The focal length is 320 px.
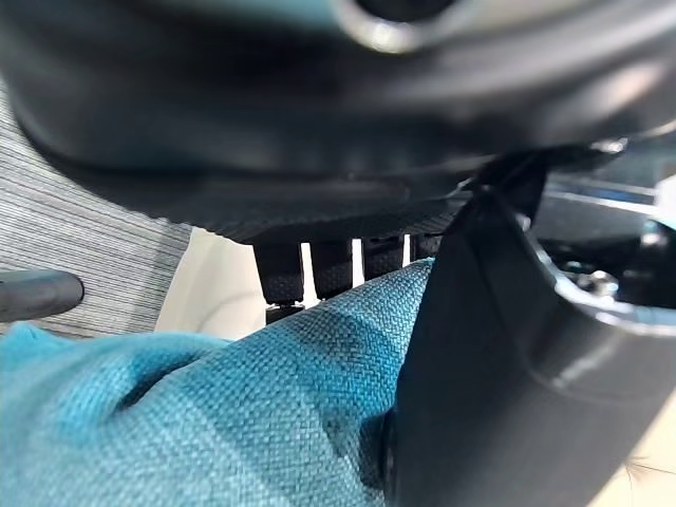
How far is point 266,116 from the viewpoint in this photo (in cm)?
5.2

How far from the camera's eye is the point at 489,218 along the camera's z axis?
63 mm

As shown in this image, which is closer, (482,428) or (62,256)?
(482,428)

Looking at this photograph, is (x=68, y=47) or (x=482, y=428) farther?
(x=482, y=428)

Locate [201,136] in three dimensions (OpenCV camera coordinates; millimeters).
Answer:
(-26, -22, 54)

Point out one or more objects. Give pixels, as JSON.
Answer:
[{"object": "teal cloth", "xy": [212, 412]}]

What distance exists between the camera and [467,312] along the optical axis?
6.6 centimetres

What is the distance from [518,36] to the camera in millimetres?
44

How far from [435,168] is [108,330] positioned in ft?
2.180

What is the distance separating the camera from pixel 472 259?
0.065 m

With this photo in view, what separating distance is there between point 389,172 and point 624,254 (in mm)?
48

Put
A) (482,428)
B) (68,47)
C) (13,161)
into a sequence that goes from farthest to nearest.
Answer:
(13,161) > (482,428) > (68,47)

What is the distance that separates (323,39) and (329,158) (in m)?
0.019

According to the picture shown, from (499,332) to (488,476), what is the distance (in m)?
0.031

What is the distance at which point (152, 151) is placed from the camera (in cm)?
5.6

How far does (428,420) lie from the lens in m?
0.074

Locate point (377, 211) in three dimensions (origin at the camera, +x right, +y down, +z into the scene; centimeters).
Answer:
(0.6, -1.3, 7.8)

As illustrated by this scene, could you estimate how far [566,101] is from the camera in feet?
0.168
